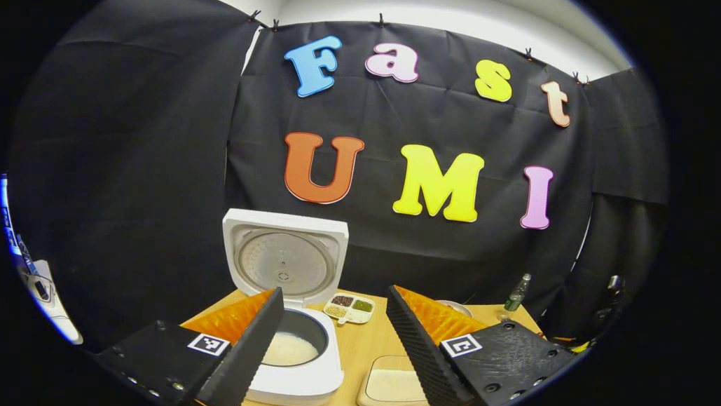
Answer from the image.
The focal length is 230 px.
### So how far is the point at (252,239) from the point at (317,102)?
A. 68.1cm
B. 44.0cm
A

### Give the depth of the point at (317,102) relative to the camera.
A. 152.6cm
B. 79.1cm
B

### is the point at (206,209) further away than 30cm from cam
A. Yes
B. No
A

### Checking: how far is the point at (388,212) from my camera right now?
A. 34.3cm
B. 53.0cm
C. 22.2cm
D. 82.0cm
D

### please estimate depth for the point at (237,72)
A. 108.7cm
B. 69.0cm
B

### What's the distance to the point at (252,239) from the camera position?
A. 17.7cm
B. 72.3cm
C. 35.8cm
C

